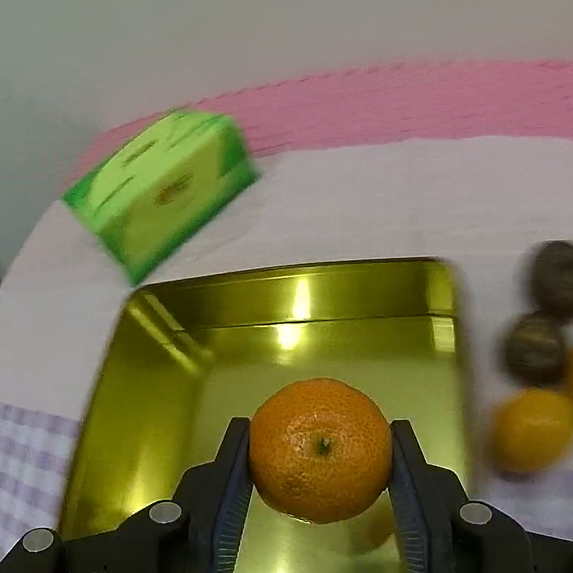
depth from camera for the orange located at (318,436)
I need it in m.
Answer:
The orange located at (318,436) sits about 0.10 m away.
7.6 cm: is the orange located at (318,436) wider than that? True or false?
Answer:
false
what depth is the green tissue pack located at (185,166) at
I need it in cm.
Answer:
It's about 27 cm away.
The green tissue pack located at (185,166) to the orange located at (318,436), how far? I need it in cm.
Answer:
I get 23 cm.
